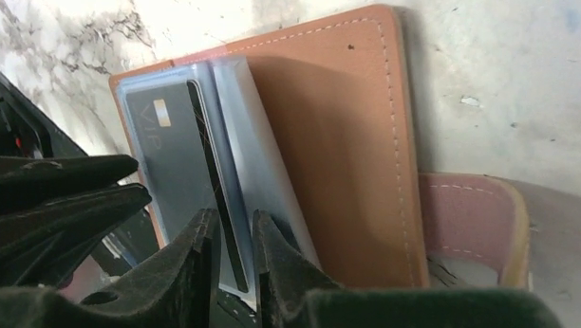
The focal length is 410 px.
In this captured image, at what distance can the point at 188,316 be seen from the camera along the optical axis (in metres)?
0.077

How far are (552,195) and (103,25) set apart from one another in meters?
0.201

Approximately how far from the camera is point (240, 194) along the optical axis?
14.3 centimetres

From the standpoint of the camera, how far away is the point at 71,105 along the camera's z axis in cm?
27.8

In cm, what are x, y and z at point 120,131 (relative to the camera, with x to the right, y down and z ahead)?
(-10.0, -1.9, 23.2)

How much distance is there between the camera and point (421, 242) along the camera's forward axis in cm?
10.8

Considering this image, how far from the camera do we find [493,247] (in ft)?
0.320

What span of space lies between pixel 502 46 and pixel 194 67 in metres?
0.089

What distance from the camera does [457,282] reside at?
109 millimetres

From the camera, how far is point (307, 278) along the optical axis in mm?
84

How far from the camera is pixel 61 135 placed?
324 millimetres

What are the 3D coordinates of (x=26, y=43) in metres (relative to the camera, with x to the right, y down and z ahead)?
(-0.210, -0.096, 0.307)

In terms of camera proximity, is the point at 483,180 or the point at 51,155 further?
the point at 51,155

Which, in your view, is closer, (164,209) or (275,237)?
(275,237)

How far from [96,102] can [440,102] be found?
8.38 inches

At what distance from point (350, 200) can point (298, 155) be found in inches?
0.84

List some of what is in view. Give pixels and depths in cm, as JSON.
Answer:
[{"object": "card", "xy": [168, 154], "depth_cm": 16.0}, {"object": "holder", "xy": [339, 144], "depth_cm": 11.5}]

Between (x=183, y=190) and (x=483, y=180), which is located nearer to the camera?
(x=483, y=180)
